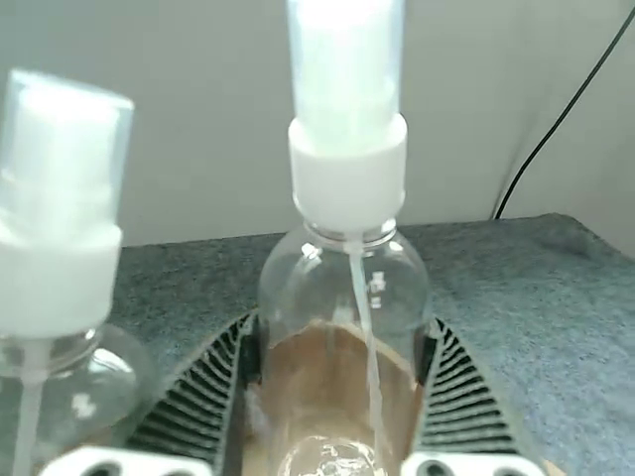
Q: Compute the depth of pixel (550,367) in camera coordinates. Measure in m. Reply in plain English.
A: Depth: 0.251 meters.
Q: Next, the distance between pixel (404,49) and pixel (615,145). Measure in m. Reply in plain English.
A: About 0.264 meters.
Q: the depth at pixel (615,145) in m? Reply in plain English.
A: Close to 0.447 meters.
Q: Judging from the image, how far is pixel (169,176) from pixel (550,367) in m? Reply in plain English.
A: 0.267 meters or so.
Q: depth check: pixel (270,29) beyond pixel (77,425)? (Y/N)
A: Y
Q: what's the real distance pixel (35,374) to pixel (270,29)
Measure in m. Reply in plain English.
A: Roughly 0.262 meters.
